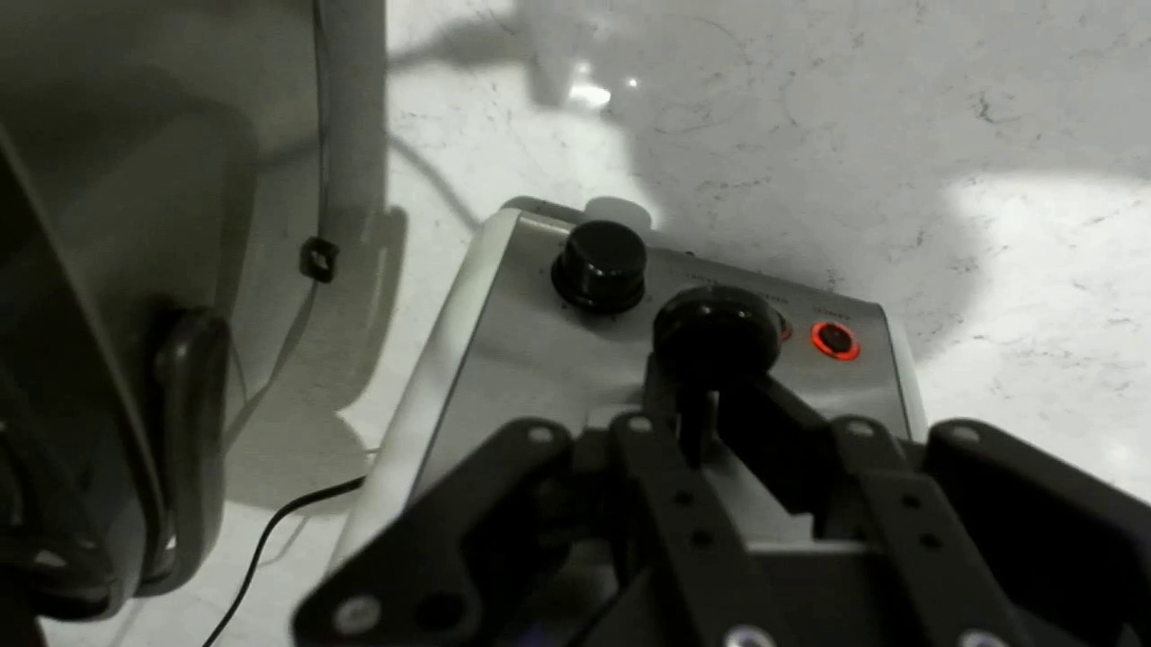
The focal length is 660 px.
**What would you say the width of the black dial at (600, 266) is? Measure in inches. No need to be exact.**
Approx. 1 inch.

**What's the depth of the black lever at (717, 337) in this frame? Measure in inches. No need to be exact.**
Approx. 7 inches.

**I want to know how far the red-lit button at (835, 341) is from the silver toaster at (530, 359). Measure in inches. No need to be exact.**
Approx. 4 inches.

